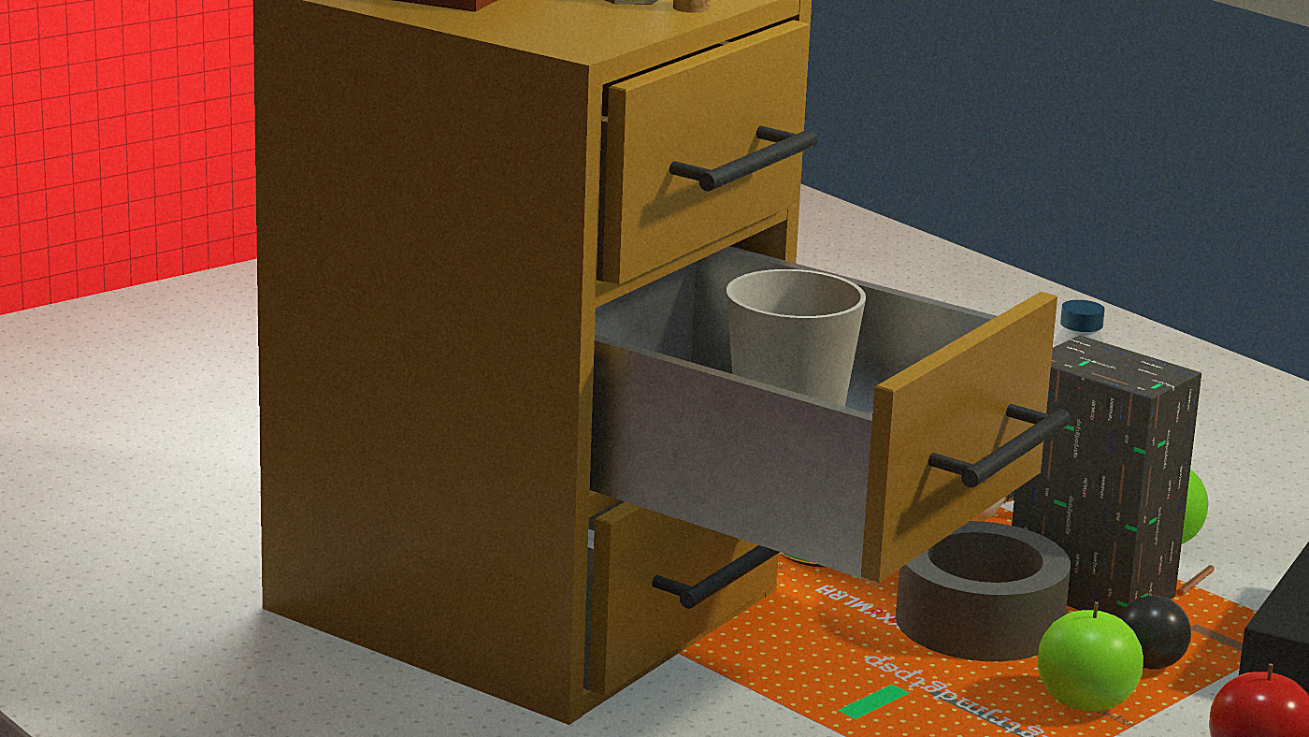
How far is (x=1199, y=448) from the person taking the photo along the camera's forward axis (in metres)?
2.166

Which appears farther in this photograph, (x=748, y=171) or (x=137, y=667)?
(x=137, y=667)

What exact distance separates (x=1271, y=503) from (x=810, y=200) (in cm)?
73.3

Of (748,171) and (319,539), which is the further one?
(319,539)

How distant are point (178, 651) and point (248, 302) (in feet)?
2.066

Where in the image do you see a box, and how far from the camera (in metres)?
[1114,472], 1.850 metres

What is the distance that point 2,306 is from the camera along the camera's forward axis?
2330mm

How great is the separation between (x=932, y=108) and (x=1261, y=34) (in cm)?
116.7

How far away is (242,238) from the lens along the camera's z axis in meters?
2.465

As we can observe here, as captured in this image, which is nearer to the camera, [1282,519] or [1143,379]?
[1143,379]

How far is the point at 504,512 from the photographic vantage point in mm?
1707

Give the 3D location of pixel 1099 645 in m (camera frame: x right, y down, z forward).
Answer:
(0.273, 0.171, 1.737)

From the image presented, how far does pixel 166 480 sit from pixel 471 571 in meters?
0.388

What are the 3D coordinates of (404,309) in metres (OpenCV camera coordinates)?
(-0.151, -0.036, 1.706)

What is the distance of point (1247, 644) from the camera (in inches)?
70.25

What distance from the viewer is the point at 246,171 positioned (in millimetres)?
2445

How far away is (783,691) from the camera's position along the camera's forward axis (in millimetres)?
1778

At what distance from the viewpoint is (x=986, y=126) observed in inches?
244.31
